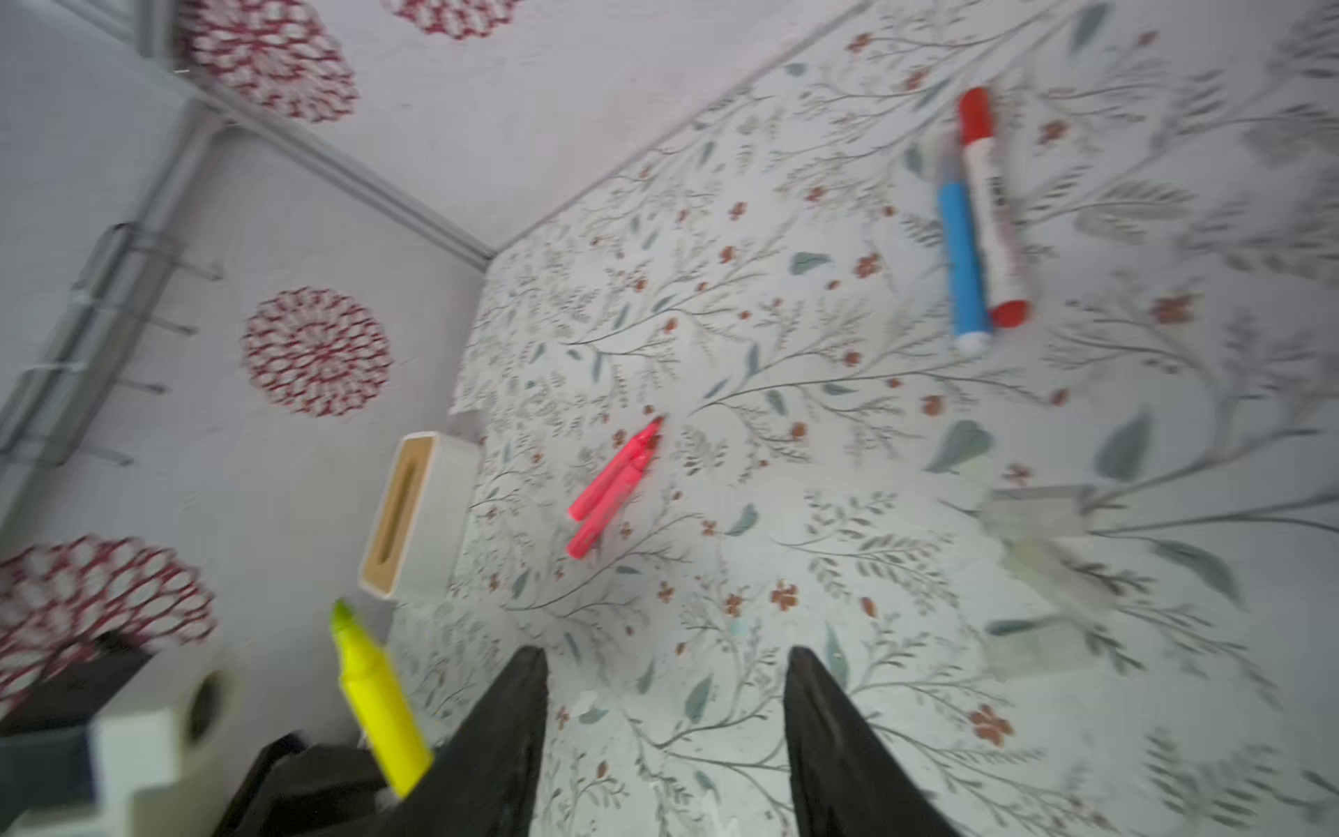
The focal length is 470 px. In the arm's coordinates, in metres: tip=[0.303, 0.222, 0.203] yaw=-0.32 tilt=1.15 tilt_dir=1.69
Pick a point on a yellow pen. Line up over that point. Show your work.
Yellow pen: at (369, 684)
Where the gripper would land: (943, 675)
Gap right in the image ≈ -0.131 m
Gap up in the image ≈ 0.000 m
Image right, in the arm's axes = (cos(yaw), sin(yaw)) = (cos(-0.32), sin(-0.32)) = (0.949, -0.315)
Image up, in the arm's axes = (-sin(yaw), cos(yaw)) = (0.315, 0.949)
Move = gap right × image right + gap up × image up = -0.131 × (0.949, -0.315) + 0.000 × (0.315, 0.949) = (-0.124, 0.041) m
Goal = tip + move = (0.303, 0.222) + (-0.124, 0.041) = (0.179, 0.263) m
Length of the move = √((-0.124)² + 0.041²) = 0.131 m
Already lined up (within 0.02 m)? 0.131 ≥ 0.02, so no
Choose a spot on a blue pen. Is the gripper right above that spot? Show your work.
Blue pen: at (955, 204)
Where the gripper would land: (943, 675)
Gap right in the image ≈ 0.073 m
Gap up in the image ≈ 0.218 m
Image right, in the arm's axes = (cos(yaw), sin(yaw)) = (cos(-0.32), sin(-0.32)) = (0.949, -0.315)
Image up, in the arm's axes = (-sin(yaw), cos(yaw)) = (0.315, 0.949)
Move = gap right × image right + gap up × image up = 0.073 × (0.949, -0.315) + 0.218 × (0.315, 0.949) = (0.138, 0.184) m
Goal = tip + move = (0.303, 0.222) + (0.138, 0.184) = (0.441, 0.406) m
Length of the move = √(0.138² + 0.184²) = 0.230 m
Lined up (within 0.02 m)? 0.230 ≥ 0.02, so no
